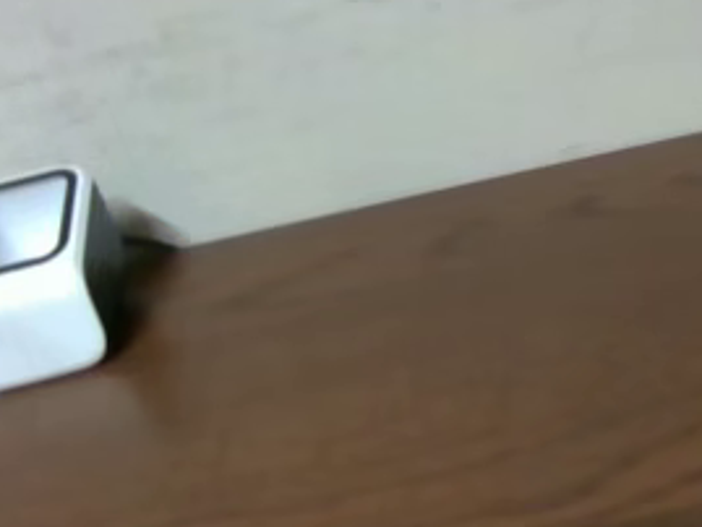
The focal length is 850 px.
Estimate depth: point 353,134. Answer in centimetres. around 59.6cm
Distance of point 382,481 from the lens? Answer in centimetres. around 35.8cm
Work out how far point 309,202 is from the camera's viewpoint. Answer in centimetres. around 62.2cm
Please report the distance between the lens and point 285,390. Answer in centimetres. around 44.1cm
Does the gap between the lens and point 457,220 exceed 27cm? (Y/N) Y
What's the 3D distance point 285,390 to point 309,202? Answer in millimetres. around 211mm
